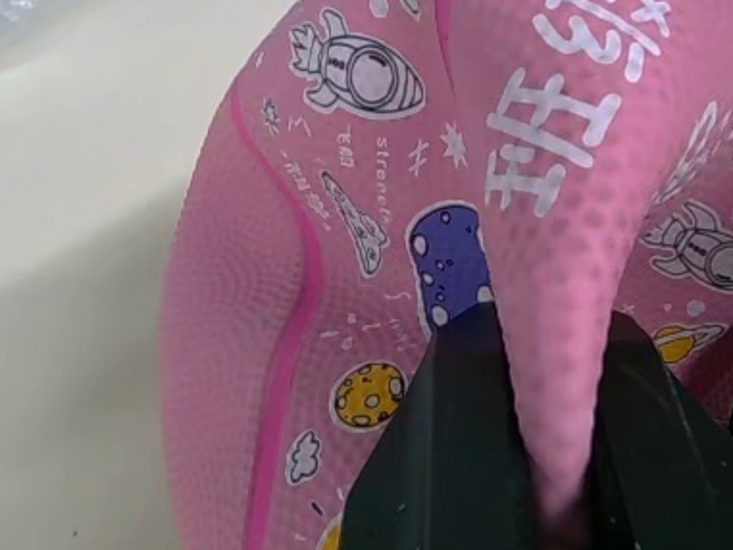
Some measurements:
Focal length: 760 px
Distance of the limp ball near <608, 172> from the lens? Tell me briefly.
Approximately 6.3 cm.
Distance of the point at <568, 300> from the lens? Tell me briefly.
Approximately 6.2 cm.
Distance of the point at <251, 445> from the lens? Tell me briefly.
Approximately 12.3 cm.
Distance of the point at <385, 45> from the lens? Tell me briefly.
Approximately 10.6 cm.
Distance of the point at <635, 131> from the lens? Tell me briefly.
Approximately 6.5 cm.
Distance of the point at <697, 349> from the lens? Tell me briefly.
Approximately 12.7 cm.
If you stretched a string from the point at <697, 349> straight to the point at <360, 93>, how long would it be? Tell me briefly.
Roughly 7.3 cm in a straight line.
